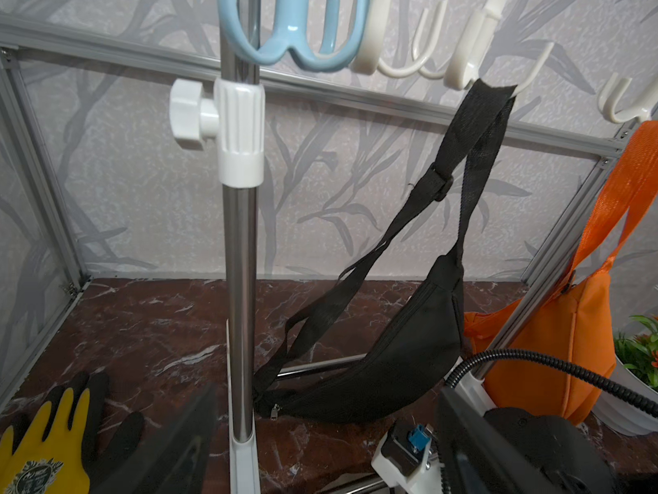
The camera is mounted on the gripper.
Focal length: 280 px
Of the surface at (x=370, y=236) and the surface at (x=545, y=460), which is a longer way from the camera?

The surface at (x=370, y=236)

How far is the surface at (x=381, y=415) from where the picture was taken?

Approx. 423 mm

What's the range from the camera to the surface at (x=243, y=348)?

Approx. 242 mm

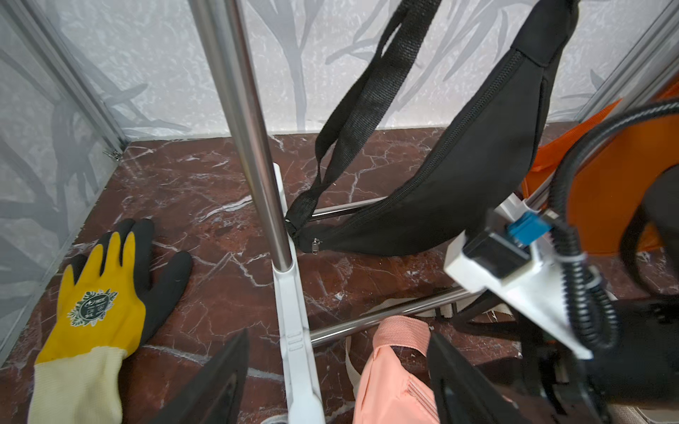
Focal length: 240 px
Of the surface at (x=86, y=139) and the surface at (x=241, y=368), which is a longer way from the camera?

The surface at (x=86, y=139)

How far is the surface at (x=616, y=286) from where the picture was taken?

Approx. 358 mm

What's the range from the camera to the surface at (x=213, y=141)?

Approx. 501 mm

